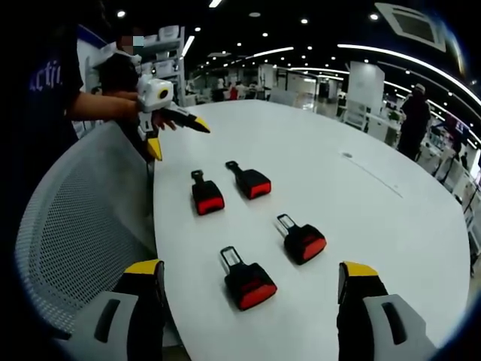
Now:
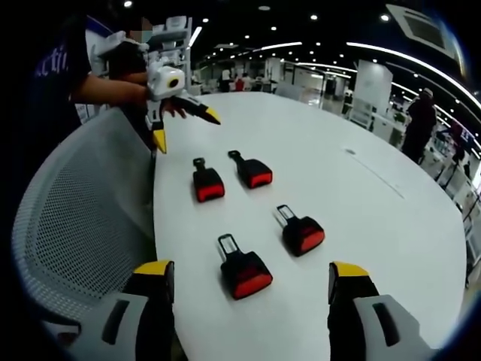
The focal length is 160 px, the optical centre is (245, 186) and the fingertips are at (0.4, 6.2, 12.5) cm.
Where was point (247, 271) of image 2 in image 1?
[251, 282]
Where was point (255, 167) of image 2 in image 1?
[254, 177]
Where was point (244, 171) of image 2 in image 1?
[243, 181]
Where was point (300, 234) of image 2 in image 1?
[301, 242]
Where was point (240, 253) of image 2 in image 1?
[243, 264]
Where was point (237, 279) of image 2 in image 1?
[241, 291]
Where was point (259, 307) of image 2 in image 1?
[265, 316]
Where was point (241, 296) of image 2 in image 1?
[247, 307]
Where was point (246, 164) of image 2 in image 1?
[244, 174]
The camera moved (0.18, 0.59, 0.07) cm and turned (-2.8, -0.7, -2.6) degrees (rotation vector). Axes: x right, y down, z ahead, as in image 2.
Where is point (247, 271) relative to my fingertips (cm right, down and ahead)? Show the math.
Match in image 1: (251, 282)
Lens distortion: too large to triangulate
Depth ≈ 16.2 cm
Right of the camera ≈ 0.3 cm
Down from the camera ≈ 9.5 cm
Offset = (right, down, depth) − fingertips = (0.3, 9.5, 16.2) − (0.4, 6.2, 12.5) = (-0.1, 3.3, 3.7) cm
Between the fingers? no
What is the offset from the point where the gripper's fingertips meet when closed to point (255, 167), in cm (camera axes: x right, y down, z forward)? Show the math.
Match in image 1: (254, 177)
Lens distortion: small
Corrected for the turn = (254, 177) rotated by (2.8, 0.7, 2.6) degrees = (257, 170)
Disparity in y = 170 − 167 = 3 px, too small to triangulate
Depth ≈ 31.5 cm
Right of the camera = (x − centre x) × depth ÷ focal length = (255 − 245) × 31.5 ÷ 160 = 2.0 cm
Down from the camera = (y − centre y) × depth ÷ focal length = (167 − 186) × 31.5 ÷ 160 = -3.7 cm
Offset = (right, down, depth) − fingertips = (2.0, -3.7, 31.5) − (0.4, 6.2, 12.5) = (1.6, -9.9, 19.0) cm
Between the fingers? no
